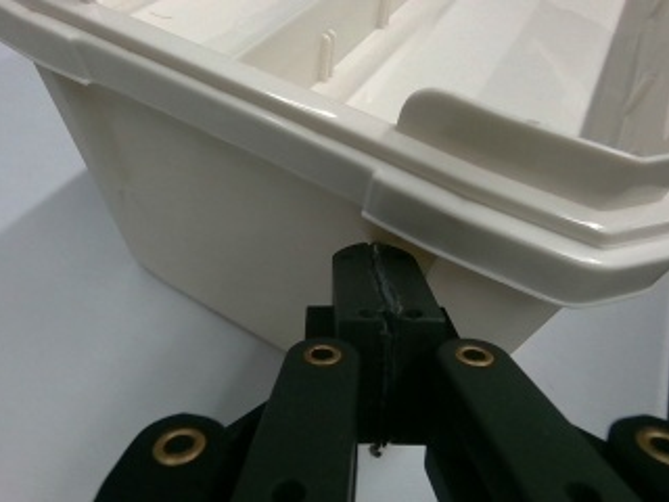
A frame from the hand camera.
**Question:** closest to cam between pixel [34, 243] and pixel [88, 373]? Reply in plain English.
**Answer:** Depth-wise, of pixel [34, 243] and pixel [88, 373], the nearer is pixel [88, 373].

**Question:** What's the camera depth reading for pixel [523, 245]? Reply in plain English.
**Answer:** In this image, the depth of pixel [523, 245] is roughly 7.8 cm.

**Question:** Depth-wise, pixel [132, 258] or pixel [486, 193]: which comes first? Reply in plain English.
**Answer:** When pixel [132, 258] and pixel [486, 193] are compared by distance to the camera, the closer is pixel [486, 193].

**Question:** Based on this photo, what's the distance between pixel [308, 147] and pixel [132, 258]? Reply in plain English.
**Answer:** The segment joining pixel [308, 147] and pixel [132, 258] has a length of 16.3 cm.

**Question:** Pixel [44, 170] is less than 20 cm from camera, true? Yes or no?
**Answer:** No.

